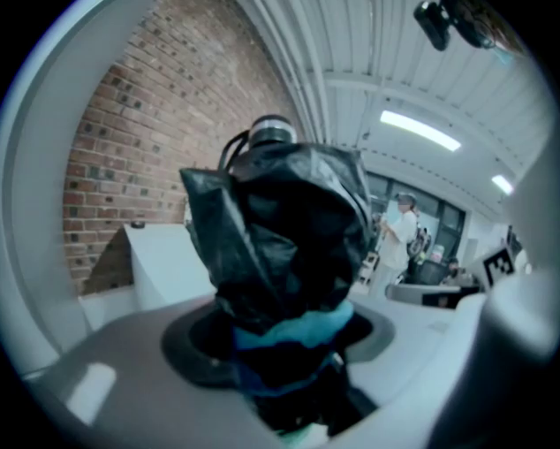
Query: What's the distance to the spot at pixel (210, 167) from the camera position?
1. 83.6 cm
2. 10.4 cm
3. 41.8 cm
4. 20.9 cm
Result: 1.
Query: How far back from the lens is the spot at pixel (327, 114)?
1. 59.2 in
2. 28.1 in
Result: 1.
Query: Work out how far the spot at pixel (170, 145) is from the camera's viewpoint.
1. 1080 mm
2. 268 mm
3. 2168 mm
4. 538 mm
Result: 4.
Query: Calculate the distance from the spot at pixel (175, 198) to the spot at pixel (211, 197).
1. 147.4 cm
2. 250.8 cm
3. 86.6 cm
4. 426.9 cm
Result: 3.
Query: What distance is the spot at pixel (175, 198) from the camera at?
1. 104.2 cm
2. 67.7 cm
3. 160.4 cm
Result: 2.
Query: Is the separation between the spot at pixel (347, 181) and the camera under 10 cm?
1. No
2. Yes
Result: 2.
